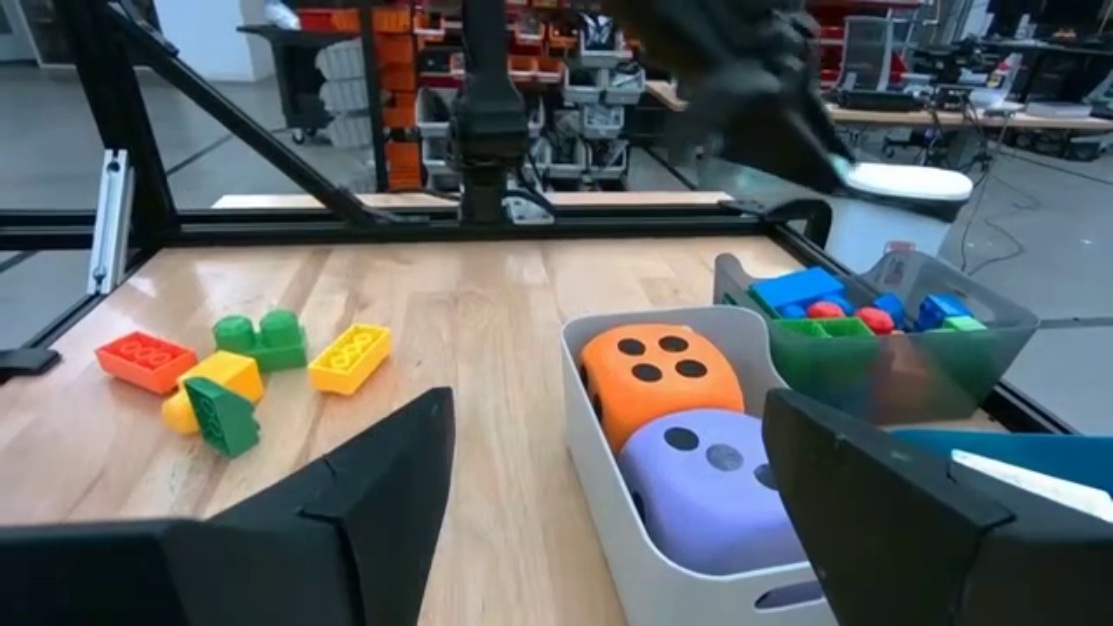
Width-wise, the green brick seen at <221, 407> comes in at 3.4 cm.
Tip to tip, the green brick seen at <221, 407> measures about 5.1 cm.
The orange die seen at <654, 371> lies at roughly 30.7 cm from the camera.
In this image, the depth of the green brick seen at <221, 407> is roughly 33.8 cm.
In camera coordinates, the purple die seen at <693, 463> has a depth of 24.7 cm.
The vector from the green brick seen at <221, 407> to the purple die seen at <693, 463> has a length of 27.9 cm.
